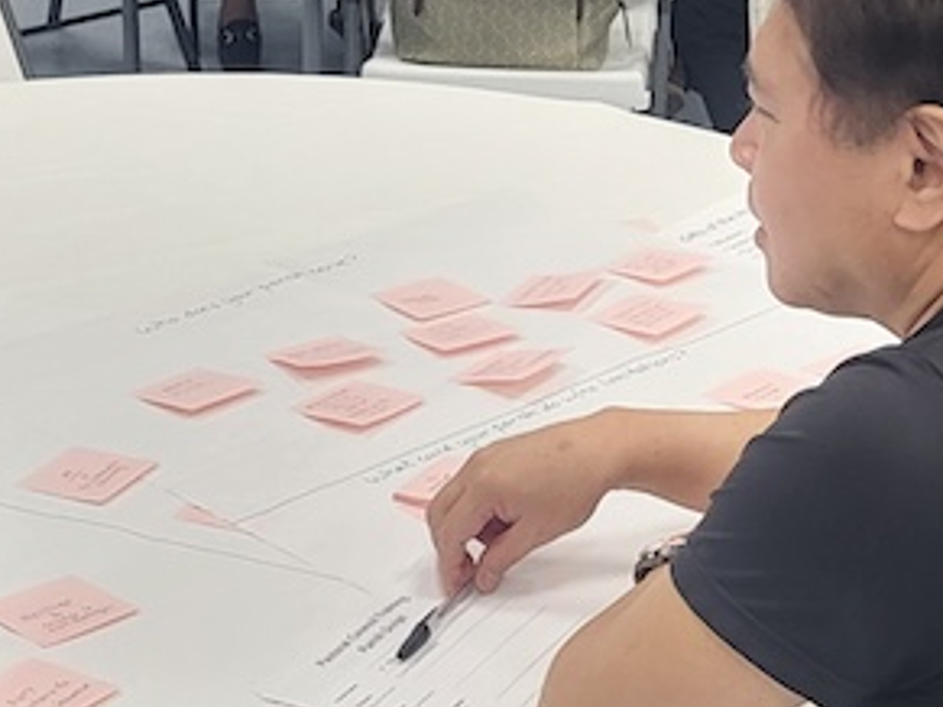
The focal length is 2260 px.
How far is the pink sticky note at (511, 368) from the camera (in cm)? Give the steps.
Endpoints: (460, 380), (562, 363)
Actual span ≈ 7.9 cm
Apparent span = √((562 − 460)² + (380 − 363)²) = 103 px
Distance from the camera = focal length × actual span / apparent span = 2260 × 7.9 / 103 = 173.3 cm
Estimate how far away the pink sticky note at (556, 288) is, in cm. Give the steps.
Endpoints: (513, 292), (597, 289)
Actual span ≈ 7.0 cm
Apparent span = √((597 − 513)² + (292 − 289)²) = 84 px
Distance from the camera = focal length × actual span / apparent span = 2260 × 7.0 / 84 = 188.3 cm
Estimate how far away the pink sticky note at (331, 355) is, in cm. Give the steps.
Endpoints: (278, 367), (374, 347)
Actual span ≈ 7.6 cm
Apparent span = √((374 − 278)² + (367 − 347)²) = 98 px
Distance from the camera = focal length × actual span / apparent span = 2260 × 7.6 / 98 = 175.3 cm
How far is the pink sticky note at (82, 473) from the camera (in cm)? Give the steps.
Endpoints: (25, 482), (155, 466)
Actual span ≈ 9.2 cm
Apparent span = √((155 − 25)² + (482 − 466)²) = 131 px
Distance from the camera = focal length × actual span / apparent span = 2260 × 9.2 / 131 = 158.7 cm
